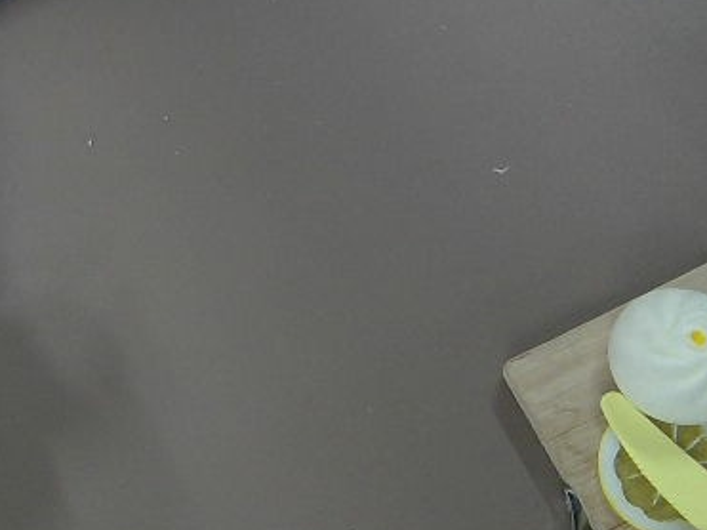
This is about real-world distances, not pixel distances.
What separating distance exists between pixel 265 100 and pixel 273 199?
0.204 ft

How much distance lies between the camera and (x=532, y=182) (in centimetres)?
47.2

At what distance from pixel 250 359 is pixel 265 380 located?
0.045ft

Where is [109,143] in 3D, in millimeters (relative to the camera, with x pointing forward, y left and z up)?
(503, 141, 70)

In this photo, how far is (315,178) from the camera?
48.4 cm

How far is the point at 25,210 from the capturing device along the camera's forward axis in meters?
0.493

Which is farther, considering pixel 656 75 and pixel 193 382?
pixel 656 75

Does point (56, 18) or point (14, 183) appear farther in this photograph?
point (56, 18)

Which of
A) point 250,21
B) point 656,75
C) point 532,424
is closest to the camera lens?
point 532,424

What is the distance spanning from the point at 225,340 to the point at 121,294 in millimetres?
65

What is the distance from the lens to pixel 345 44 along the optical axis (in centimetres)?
51.1

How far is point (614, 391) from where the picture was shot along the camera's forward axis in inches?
16.18

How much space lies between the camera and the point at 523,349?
17.43 inches

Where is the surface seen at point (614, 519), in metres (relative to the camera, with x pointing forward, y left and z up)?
(0.397, -0.112, -0.110)

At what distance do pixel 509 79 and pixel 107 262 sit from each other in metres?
0.242

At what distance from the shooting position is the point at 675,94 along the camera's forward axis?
48.1 cm

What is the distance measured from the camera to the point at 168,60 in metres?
0.519

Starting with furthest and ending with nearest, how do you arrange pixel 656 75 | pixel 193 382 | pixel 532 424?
pixel 656 75, pixel 193 382, pixel 532 424

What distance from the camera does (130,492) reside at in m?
0.435

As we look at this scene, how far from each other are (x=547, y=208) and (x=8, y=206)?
0.299 meters

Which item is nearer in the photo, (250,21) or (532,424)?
(532,424)

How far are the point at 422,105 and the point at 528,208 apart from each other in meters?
0.083

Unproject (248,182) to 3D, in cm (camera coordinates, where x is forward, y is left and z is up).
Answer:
(48.7, 5.8, 4.6)
